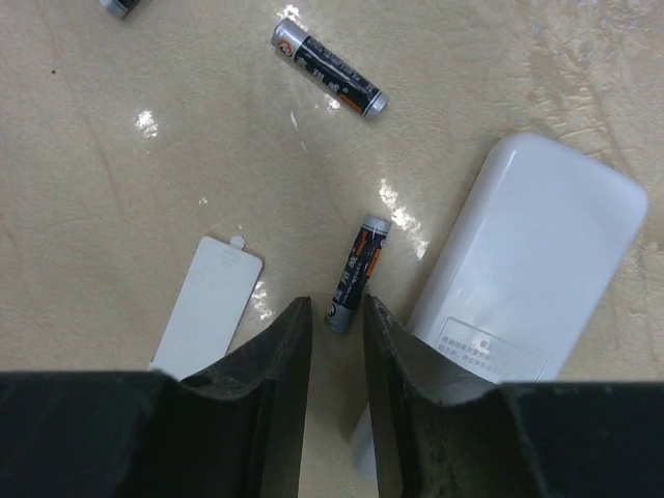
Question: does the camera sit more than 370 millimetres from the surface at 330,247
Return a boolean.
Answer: false

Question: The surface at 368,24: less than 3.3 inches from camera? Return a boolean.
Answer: false

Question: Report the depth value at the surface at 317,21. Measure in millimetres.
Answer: Approximately 136 millimetres.

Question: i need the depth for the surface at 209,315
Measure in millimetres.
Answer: Close to 152 millimetres.

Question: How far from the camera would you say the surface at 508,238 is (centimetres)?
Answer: It's 13.1 centimetres away.

